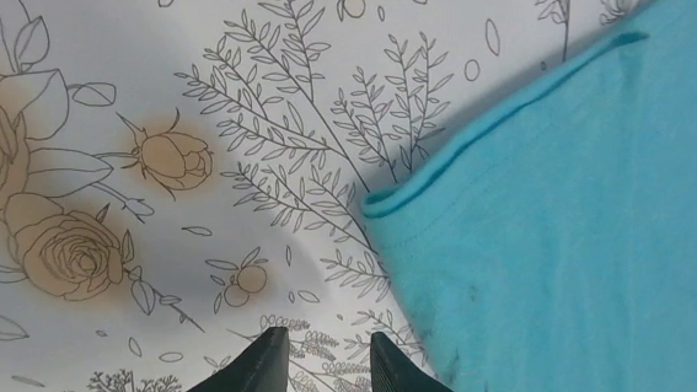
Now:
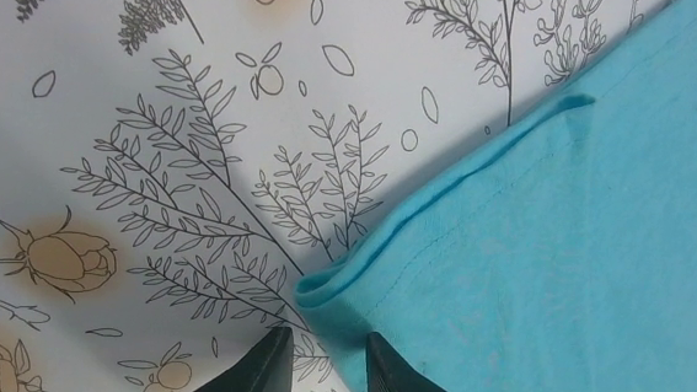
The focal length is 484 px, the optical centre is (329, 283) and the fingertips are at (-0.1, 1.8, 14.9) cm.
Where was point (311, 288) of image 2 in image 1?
[375, 204]
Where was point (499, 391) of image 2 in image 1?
[542, 328]
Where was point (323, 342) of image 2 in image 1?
[383, 261]
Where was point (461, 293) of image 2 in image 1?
[511, 222]
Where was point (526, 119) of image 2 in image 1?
[581, 55]
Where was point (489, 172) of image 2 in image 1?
[544, 104]
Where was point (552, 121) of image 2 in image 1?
[606, 56]
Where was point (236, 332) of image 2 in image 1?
[307, 243]
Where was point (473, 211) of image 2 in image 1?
[527, 143]
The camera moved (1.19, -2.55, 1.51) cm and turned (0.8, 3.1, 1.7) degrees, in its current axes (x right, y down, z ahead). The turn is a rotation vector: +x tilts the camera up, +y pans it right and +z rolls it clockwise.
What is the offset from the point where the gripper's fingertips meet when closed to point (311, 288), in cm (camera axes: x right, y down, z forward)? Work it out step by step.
In image 1: (375, 204)
Lens distortion: small
With the camera's turn undone = (375, 204) rotated by (-0.8, -3.1, -1.7) degrees = (346, 210)
Disparity in y = 210 - 288 = -78 px
Pixels from centre = 210 - 283 = -73 px
Depth = (focal length * move down - pixels from centre * move ahead) / disparity = (484 * (-2.55) - (-73) * 1.51) / (-78) = (-1234.2 - (-110.23)) / (-78) = -1123.97 / (-78) = 14.4 cm
Right of the camera = (x - centre x) * depth / focal length = (311 - 329) * 14.4 / 484 = -0.5 cm
Down from the camera = (y - centre y) * depth / focal length = (288 - 283) * 14.4 / 484 = 0.1 cm
Offset = (right, down, depth) - fingertips = (-0.5, 0.1, 14.4) - (-0.1, 1.8, 14.9) = (-0.4, -1.7, -0.5) cm
Between the fingers? maybe
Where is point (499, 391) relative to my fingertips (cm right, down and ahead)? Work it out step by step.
In image 1: (542, 328)
Lens distortion: small
With the camera's turn undone = (542, 328) rotated by (-0.8, -3.1, -1.7) degrees = (513, 328)
Disparity in y = 328 - 391 = -63 px
Pixels from centre = 328 - 283 = 45 px
Depth = (focal length * move down - pixels from centre * move ahead) / disparity = (484 * (-2.55) - 45 * 1.51) / (-63) = (-1234.2 - 67.95) / (-63) = -1302.15 / (-63) = 20.7 cm
Right of the camera = (x - centre x) * depth / focal length = (499 - 329) * 20.7 / 484 = 7.3 cm
Down from the camera = (y - centre y) * depth / focal length = (391 - 283) * 20.7 / 484 = 4.6 cm
Offset = (right, down, depth) - fingertips = (7.3, 4.6, 20.7) - (-0.1, 1.8, 14.9) = (7.4, 2.8, 5.8) cm
Between the fingers? no
